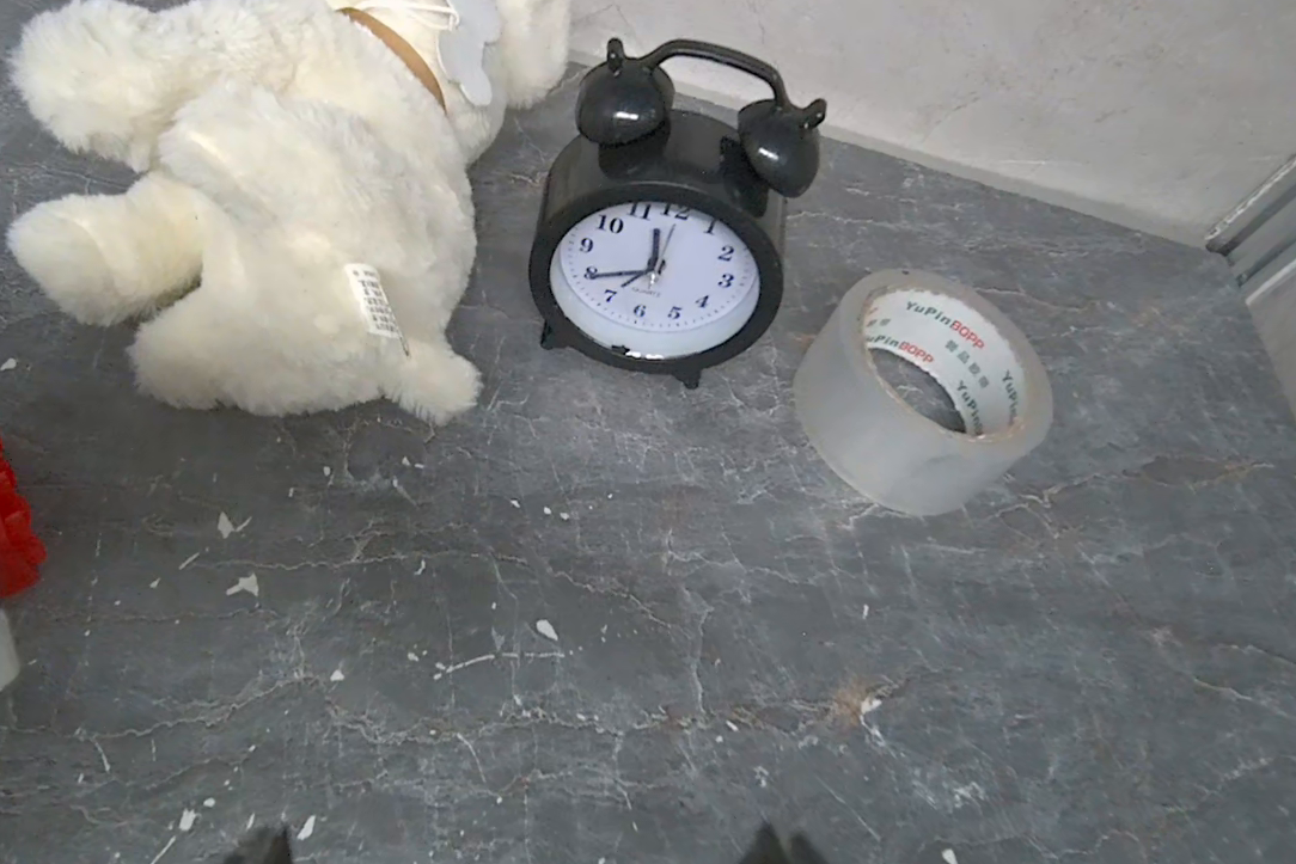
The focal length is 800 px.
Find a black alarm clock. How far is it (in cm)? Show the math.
Position in the image: (670, 185)
Edge pixels: (549, 172), (784, 239)
Size in pixels = √((784 − 549)² + (239 − 172)²) = 244 px
True size ≈ 9.2 cm
Distance = focal length × true size / size in pixels = 800 × 9.2 / 244 = 30.2 cm
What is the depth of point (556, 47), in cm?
40.9
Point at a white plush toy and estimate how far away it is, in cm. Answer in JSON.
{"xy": [304, 105], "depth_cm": 24.8}
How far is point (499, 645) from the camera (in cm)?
29.4
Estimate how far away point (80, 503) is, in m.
0.292
